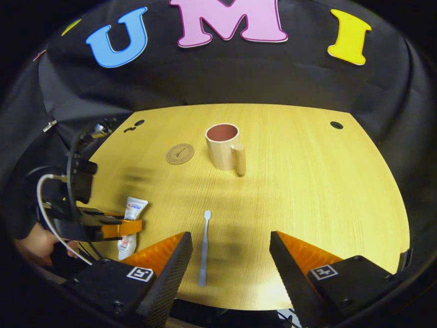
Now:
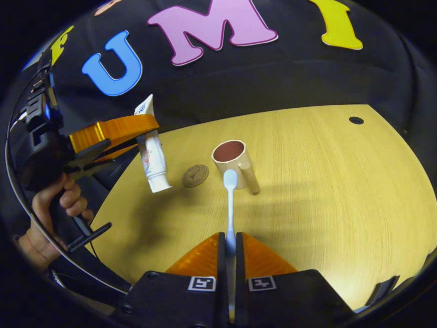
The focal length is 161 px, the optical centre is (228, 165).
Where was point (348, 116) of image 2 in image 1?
[330, 120]
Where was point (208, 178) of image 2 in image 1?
[193, 158]
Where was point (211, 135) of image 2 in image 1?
[197, 118]
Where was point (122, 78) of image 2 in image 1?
[123, 51]
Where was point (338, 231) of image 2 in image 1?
[315, 216]
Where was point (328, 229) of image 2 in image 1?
[306, 213]
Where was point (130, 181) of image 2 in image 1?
[112, 152]
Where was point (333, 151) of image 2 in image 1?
[313, 148]
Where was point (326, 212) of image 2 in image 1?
[304, 198]
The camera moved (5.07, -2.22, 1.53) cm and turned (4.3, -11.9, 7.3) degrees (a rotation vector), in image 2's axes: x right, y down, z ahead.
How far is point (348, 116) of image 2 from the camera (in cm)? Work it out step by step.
Same point in image 1: (330, 120)
Lens distortion: too large to triangulate
Depth by eye ~ 41.9 cm
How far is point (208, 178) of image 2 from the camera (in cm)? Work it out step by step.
Same point in image 1: (193, 158)
Lens distortion: small
Without the rotation = (193, 158) rotated by (-4.3, 11.9, -7.3) degrees = (227, 172)
Parallax in x = 227 - 208 = 19 px
Pixels from centre = 227 - 228 = -1 px
Depth = (focal length * move right - pixels from centre * move ahead) / parallax = (161 * 5.07 - (-1) * 1.53) / 19 = (816.27 - (-1.53)) / 19 = 817.8 / 19 = 43.0 cm
